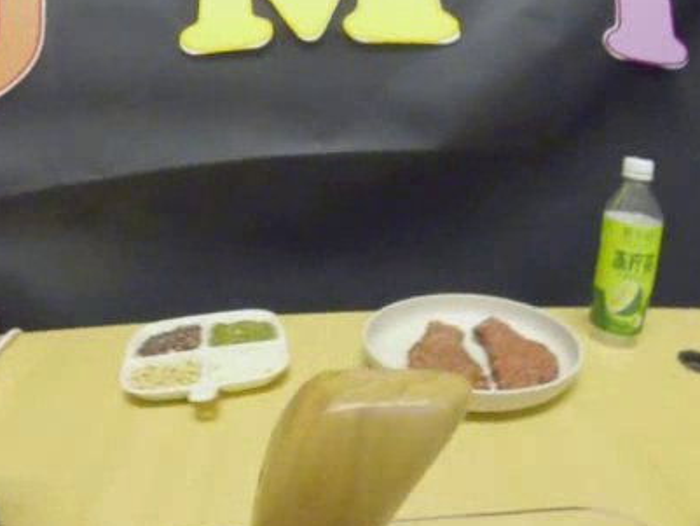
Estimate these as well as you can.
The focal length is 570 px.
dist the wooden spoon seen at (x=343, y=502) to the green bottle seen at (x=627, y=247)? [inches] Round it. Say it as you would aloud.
Twenty-one inches.

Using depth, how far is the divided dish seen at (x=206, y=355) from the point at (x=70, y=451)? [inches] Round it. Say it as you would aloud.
Seven inches.

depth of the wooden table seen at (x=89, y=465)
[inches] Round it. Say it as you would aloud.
Fifteen inches.

